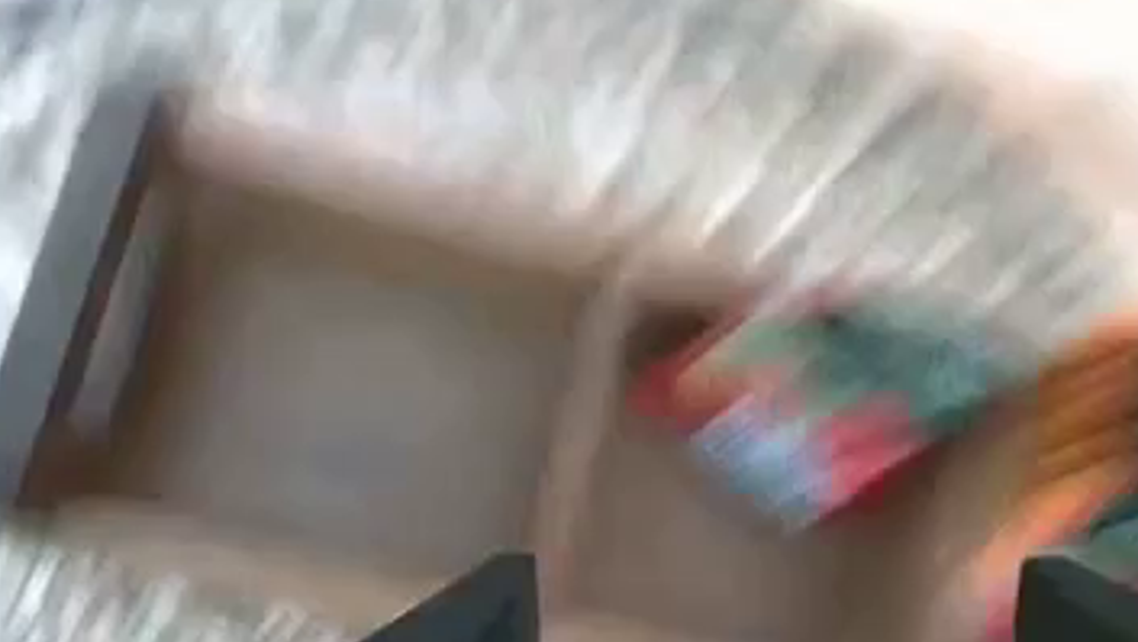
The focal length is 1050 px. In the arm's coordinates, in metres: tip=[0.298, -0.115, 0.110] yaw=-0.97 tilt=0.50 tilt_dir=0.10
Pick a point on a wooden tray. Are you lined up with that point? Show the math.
Wooden tray: pixel (330, 353)
Spot straight below the gripper: (589, 534)
Offset right in the image ≈ -0.054 m
Offset up in the image ≈ 0.037 m
Image right, in the arm's axes = (cos(yaw), sin(yaw)) = (cos(-0.97), sin(-0.97)) = (0.565, -0.825)
Image up, in the arm's axes = (-sin(yaw), cos(yaw)) = (0.825, 0.565)
Move = offset right × image right + offset up × image up = -0.054 × (0.565, -0.825) + 0.037 × (0.825, 0.565) = (0.000, 0.065) m
New position = tip + move = (0.298, -0.115) + (0.000, 0.065) = (0.298, -0.050) m
Length of the move = √(0.000² + 0.065²) = 0.065 m
Lined up (within 0.02 m)? 0.065 ≥ 0.02, so no
